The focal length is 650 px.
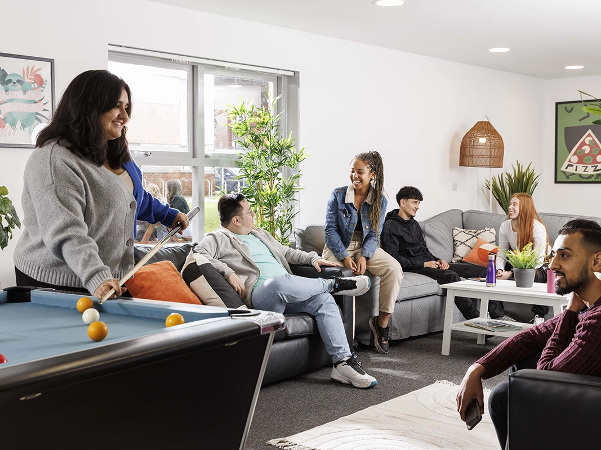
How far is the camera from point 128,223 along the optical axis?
2.45 metres

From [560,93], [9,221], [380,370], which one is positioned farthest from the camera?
[560,93]

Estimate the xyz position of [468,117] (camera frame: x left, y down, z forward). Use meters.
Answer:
(-1.84, -1.17, 7.06)

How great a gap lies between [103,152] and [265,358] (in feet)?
3.32

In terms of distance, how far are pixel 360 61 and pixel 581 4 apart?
1968mm

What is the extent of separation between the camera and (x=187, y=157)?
494 cm

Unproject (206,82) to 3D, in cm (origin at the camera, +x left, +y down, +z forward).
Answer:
(72, -109, 501)

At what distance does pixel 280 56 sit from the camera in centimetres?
526

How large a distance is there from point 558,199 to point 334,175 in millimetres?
3814

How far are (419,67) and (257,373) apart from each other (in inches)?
204

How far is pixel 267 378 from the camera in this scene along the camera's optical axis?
3.53m

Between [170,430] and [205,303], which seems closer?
[170,430]

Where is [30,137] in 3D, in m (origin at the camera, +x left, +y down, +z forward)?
(1.62, -0.52, 3.94)

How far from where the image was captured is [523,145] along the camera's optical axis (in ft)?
25.7

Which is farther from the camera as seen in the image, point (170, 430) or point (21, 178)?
point (21, 178)

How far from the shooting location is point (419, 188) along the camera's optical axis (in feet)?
21.4

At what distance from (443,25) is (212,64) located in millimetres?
1834

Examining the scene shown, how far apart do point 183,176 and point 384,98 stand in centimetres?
220

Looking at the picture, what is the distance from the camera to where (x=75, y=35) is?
4078 mm

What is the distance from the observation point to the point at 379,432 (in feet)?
9.50

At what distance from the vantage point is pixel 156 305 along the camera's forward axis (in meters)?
2.02

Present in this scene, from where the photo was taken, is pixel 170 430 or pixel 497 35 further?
pixel 497 35

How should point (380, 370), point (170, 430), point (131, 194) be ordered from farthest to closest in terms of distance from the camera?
point (380, 370), point (131, 194), point (170, 430)
